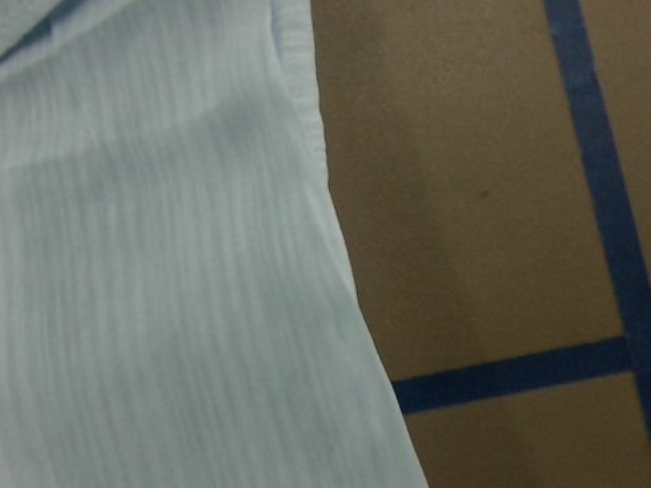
The range from the camera to the spot at <23, 158> is 18.8 centimetres.
The spot at <32, 121> has a depth from the camera of 18.9 centimetres.
Seen from the camera, the spot at <218, 466> lies at a depth of 17.3 centimetres.
In this image, the depth of the spot at <107, 170> is roughly 18.3 centimetres.
In this image, the depth of the spot at <93, 464> is roughly 17.6 centimetres.
